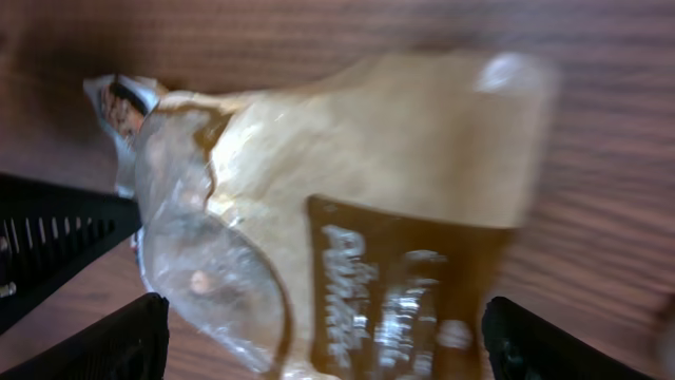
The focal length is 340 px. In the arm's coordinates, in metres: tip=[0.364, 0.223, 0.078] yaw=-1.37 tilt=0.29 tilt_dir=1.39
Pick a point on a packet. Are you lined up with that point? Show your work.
Packet: at (333, 191)
Where the gripper would land: (378, 211)
Gap right in the image ≈ -0.023 m
Gap up in the image ≈ 0.008 m
Image right, in the arm's axes = (cos(yaw), sin(yaw)) = (cos(-1.37), sin(-1.37)) = (0.199, -0.980)
Image up, in the arm's axes = (-sin(yaw), cos(yaw)) = (0.980, 0.199)
Move = gap right × image right + gap up × image up = -0.023 × (0.199, -0.980) + 0.008 × (0.980, 0.199) = (0.003, 0.024) m
New position = tip + move = (0.364, 0.223) + (0.003, 0.024) = (0.367, 0.247) m
Distance to move = √(0.003² + 0.024²) = 0.024 m
Lined up (within 0.02 m)? 0.024 ≥ 0.02, so no
